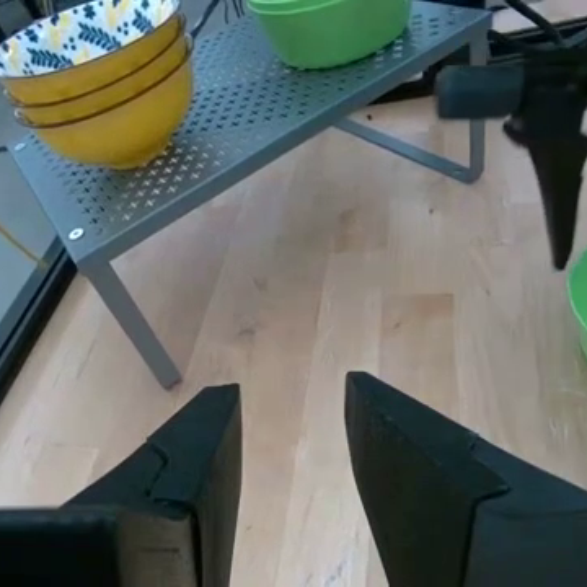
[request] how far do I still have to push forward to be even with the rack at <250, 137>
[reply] It's 245mm.
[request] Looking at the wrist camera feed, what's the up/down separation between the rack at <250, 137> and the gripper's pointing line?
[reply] Moving 38mm up aligns it.
